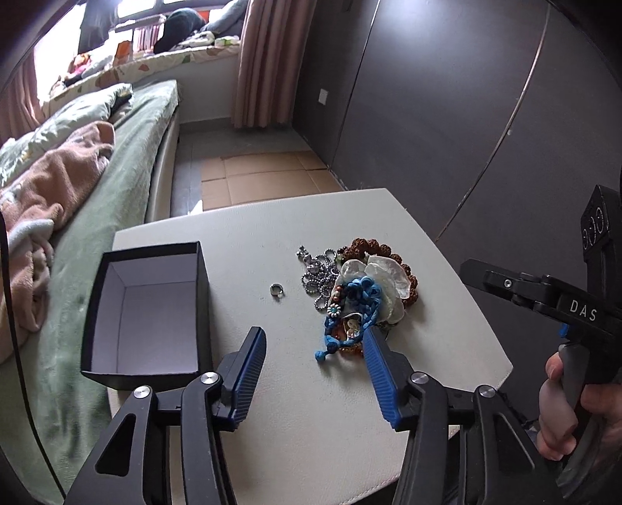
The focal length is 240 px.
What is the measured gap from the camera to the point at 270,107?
1310 mm

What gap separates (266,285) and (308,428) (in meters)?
0.146

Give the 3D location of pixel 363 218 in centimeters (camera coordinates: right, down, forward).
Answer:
(7.3, -7.5, 33.6)

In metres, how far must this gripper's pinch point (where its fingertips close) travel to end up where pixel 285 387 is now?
0.090

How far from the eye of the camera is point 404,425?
2.35 inches

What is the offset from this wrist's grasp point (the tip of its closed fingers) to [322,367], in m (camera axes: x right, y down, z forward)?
(0.009, 0.053, 0.074)

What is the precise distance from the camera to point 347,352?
21.6 centimetres

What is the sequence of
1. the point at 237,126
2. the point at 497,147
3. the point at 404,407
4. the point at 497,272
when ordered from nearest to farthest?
the point at 404,407 → the point at 497,272 → the point at 497,147 → the point at 237,126

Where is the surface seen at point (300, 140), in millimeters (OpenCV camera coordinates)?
(-82, -873, 1443)

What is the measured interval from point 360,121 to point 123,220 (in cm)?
98.1

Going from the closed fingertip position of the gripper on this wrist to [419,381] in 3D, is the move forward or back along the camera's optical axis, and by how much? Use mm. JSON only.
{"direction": "back", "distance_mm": 60}

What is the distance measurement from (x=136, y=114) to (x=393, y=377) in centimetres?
98.1

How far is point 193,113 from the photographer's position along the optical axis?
48.30 inches

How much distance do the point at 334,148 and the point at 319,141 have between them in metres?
0.184

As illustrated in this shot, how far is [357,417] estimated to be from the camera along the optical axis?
0.585 ft

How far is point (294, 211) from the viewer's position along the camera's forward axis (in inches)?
12.63

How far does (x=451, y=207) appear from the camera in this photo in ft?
2.040

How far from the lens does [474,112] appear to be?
43.4 centimetres

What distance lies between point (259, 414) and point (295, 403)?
0.032 meters

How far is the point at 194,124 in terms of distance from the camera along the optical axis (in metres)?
1.289

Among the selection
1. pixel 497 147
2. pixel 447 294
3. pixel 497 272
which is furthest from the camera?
pixel 497 147

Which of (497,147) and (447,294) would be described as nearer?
(447,294)

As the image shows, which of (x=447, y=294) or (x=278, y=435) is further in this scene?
(x=447, y=294)

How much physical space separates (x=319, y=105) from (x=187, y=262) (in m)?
1.348

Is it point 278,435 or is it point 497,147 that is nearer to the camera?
point 278,435

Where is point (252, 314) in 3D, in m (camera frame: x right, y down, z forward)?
(-0.058, 0.042, 0.223)

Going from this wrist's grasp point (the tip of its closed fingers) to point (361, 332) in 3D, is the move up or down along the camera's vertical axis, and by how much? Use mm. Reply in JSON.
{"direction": "down", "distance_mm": 23}
